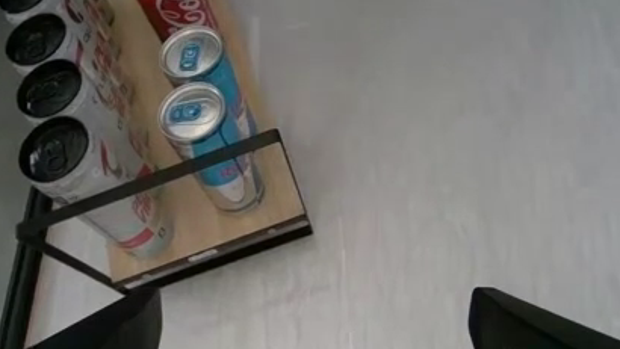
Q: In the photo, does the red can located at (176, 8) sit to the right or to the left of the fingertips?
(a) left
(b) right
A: a
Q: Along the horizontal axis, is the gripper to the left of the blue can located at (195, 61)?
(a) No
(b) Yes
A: a
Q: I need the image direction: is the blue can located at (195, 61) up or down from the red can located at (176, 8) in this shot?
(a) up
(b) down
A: b
